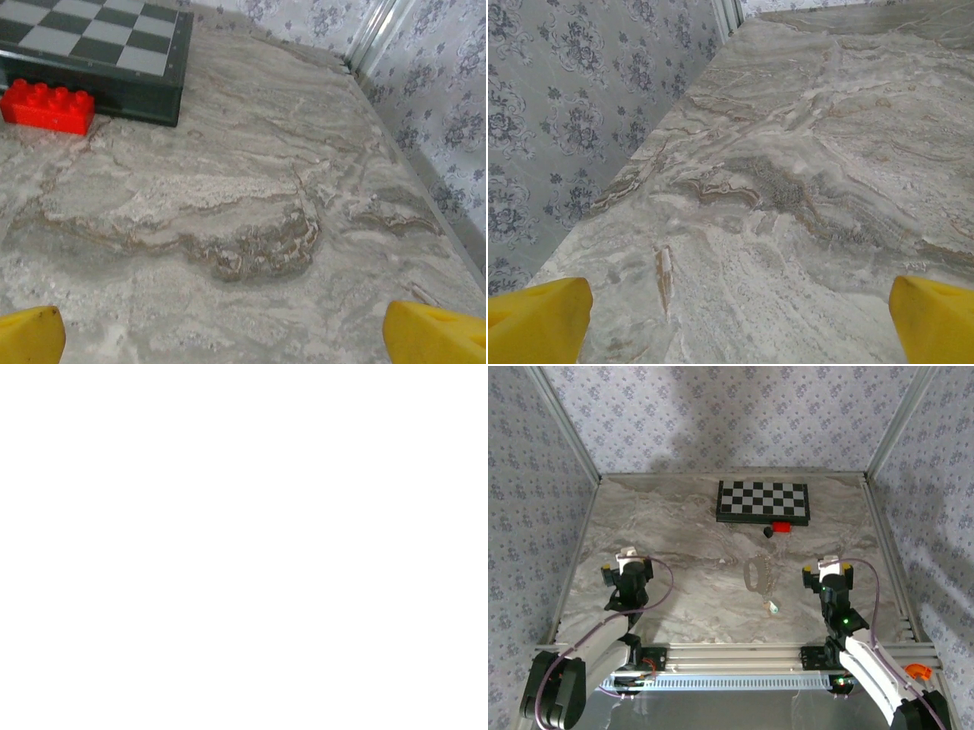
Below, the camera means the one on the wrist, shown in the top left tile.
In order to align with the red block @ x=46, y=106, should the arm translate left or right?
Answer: Going by the photo, left.
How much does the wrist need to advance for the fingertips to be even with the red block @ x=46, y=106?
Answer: 195mm along the approach axis.
